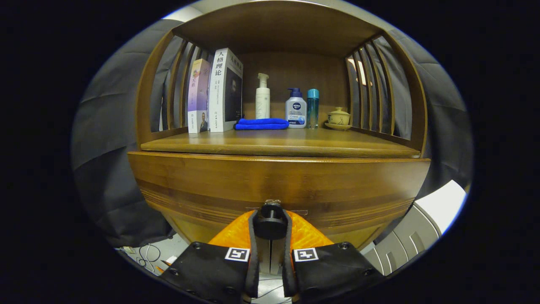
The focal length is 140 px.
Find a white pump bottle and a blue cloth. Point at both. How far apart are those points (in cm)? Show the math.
White pump bottle: at (263, 91), depth: about 36.1 cm
Blue cloth: at (267, 123), depth: about 33.9 cm
Gap in the image plane: about 12.5 cm
Depth gap = 36.1 - 33.9 = 2.2 cm
Total distance = sqrt(gap in the image plane^2 + depth gap^2) = sqrt(12.5^2 + 2.2^2) = 12.7 cm
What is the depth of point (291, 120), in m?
0.375
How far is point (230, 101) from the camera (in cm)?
32.9
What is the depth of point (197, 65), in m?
0.239
